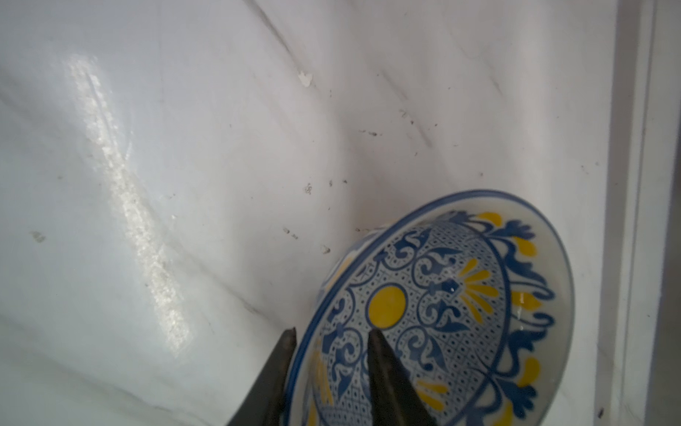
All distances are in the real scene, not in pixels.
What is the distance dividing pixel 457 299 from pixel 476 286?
1.2cm

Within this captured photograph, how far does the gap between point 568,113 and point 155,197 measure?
0.236m

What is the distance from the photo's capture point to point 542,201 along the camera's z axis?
0.170m

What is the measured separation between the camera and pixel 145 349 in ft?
0.346

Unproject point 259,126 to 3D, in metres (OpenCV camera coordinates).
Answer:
(-0.035, -0.035, 0.102)

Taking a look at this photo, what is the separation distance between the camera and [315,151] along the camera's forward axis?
0.113 m

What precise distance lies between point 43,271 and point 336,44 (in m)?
0.143

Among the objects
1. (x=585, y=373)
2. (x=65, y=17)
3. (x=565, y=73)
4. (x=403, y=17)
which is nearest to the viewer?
(x=65, y=17)

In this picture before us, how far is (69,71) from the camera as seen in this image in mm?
79

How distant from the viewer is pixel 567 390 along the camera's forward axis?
0.225 metres

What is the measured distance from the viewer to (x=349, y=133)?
0.382ft

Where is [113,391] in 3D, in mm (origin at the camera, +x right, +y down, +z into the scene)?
(-98, 72, 105)

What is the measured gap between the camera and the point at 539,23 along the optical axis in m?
0.141

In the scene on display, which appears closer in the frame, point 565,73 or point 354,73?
point 354,73

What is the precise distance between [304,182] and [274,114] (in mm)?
31

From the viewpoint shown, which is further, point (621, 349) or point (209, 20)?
point (621, 349)

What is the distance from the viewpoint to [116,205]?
0.091 metres
